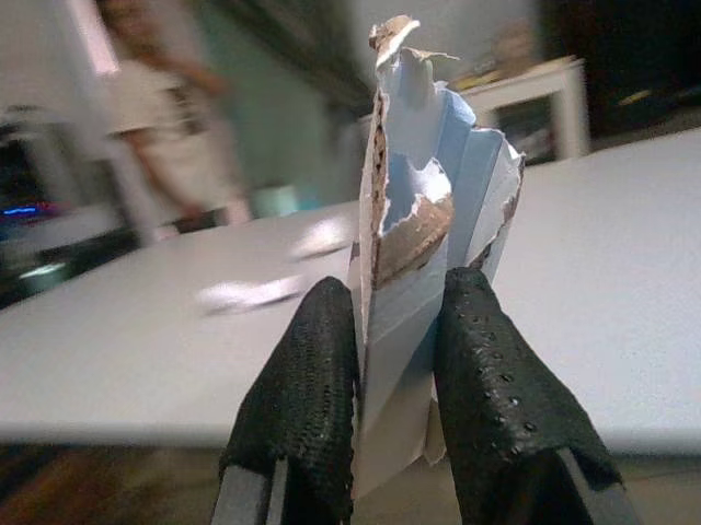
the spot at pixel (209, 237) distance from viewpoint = 847 mm
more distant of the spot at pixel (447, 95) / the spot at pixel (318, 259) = the spot at pixel (318, 259)
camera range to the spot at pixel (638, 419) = 196 mm
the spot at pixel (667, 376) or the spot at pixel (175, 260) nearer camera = the spot at pixel (667, 376)
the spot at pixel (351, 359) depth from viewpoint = 70 mm
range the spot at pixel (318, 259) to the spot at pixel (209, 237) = 382 mm
